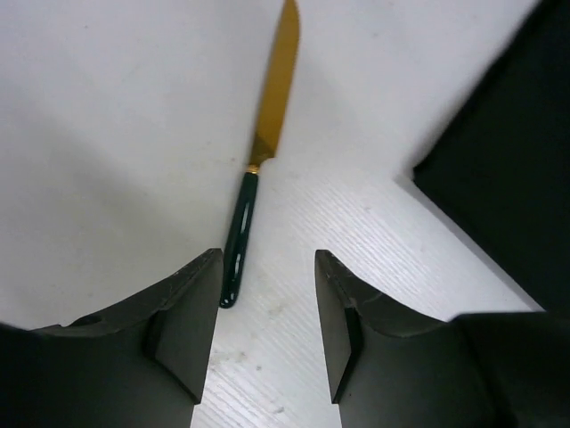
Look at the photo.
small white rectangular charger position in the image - No small white rectangular charger visible
